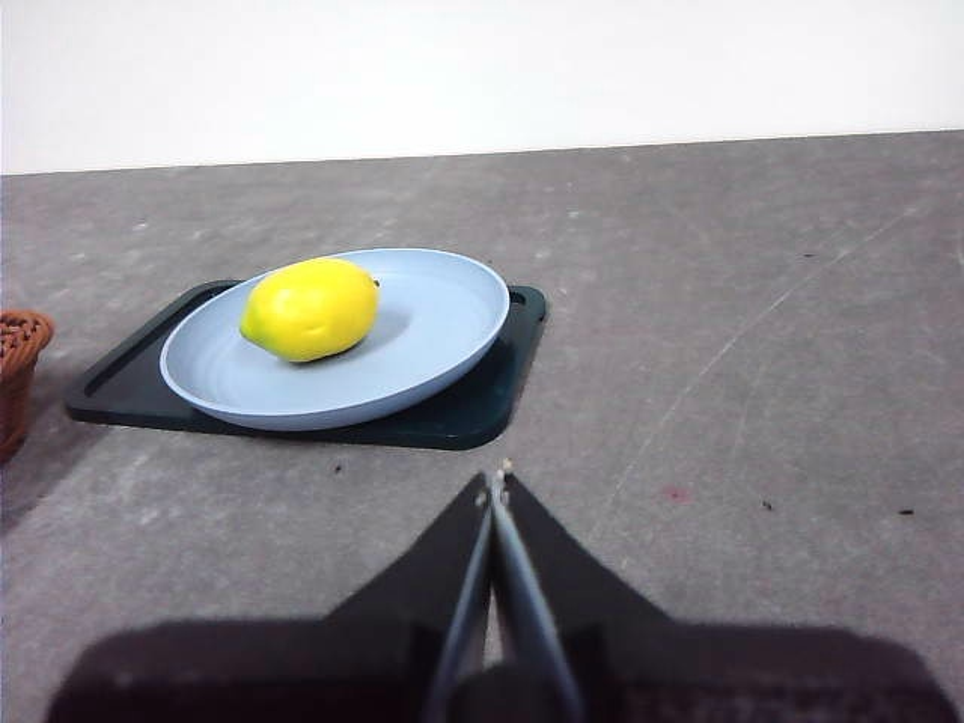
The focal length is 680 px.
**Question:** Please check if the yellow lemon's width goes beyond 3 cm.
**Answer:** Yes.

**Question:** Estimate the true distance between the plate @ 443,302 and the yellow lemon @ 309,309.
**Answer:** 9.9 cm.

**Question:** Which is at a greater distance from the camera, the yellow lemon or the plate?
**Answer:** The plate.

